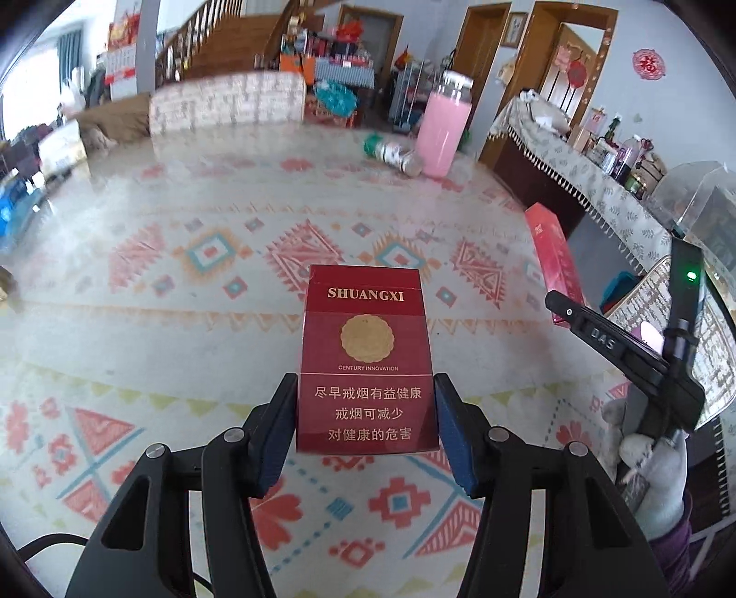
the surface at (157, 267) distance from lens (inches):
8.4
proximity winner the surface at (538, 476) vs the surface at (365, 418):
surface at (538, 476)
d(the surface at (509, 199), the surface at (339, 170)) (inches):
12.7
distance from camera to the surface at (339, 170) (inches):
15.2
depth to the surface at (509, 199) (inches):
18.2
